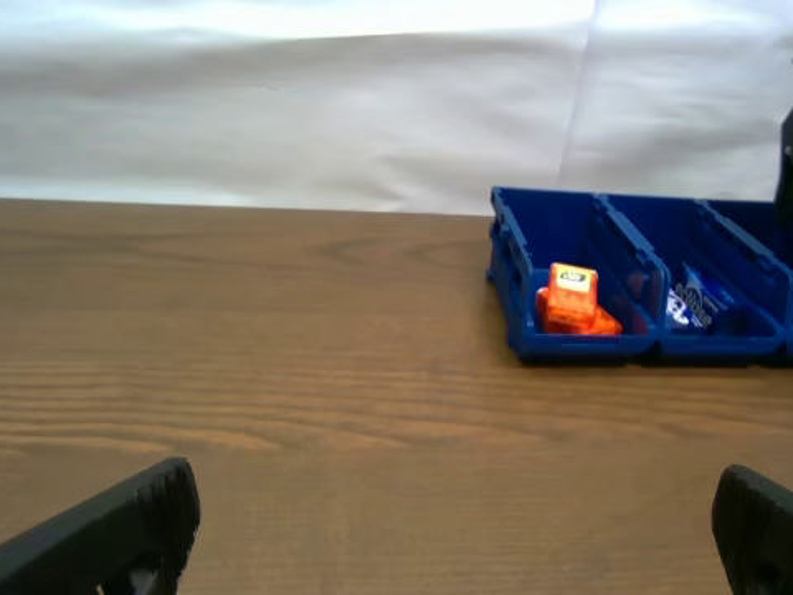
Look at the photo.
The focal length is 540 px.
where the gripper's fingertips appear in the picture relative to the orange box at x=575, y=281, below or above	below
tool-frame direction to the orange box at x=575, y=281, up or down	down
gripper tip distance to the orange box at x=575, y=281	32.9 cm
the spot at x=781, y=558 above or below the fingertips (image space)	below
